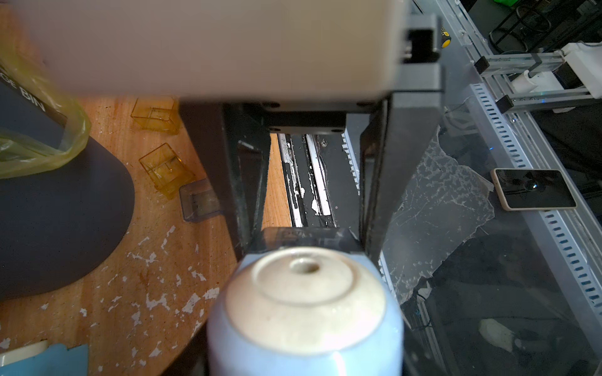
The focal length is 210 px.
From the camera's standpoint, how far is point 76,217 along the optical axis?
21.1 centimetres

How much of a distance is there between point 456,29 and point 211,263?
0.77 m

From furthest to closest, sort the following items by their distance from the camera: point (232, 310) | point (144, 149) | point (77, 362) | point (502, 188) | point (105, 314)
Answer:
point (502, 188)
point (144, 149)
point (105, 314)
point (77, 362)
point (232, 310)

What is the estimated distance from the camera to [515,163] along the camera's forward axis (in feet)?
1.41

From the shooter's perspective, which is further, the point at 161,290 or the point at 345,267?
the point at 161,290

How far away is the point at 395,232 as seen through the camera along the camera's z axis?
1.127 feet

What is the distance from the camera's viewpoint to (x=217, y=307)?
63 millimetres

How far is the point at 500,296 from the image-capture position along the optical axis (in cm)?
33.0

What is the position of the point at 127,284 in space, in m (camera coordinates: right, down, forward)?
(-0.229, 0.124, 0.271)

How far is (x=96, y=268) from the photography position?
0.27 m

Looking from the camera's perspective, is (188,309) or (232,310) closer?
(232,310)

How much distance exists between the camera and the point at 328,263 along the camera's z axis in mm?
70

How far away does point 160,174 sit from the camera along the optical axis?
0.32m

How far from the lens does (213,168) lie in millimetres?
83

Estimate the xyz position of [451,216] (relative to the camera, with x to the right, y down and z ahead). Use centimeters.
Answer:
(25.6, 5.6, 36.7)

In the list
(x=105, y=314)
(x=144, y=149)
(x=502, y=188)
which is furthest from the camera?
(x=502, y=188)

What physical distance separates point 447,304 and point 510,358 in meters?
0.11

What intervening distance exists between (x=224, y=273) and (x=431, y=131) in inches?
11.81

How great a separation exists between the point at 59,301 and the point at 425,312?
481 mm

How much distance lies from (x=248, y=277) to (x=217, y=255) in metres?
0.26

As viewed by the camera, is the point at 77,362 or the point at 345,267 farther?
the point at 77,362

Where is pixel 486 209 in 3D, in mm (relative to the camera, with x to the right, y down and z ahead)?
(329, 47, 382)

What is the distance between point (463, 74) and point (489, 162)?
217 millimetres
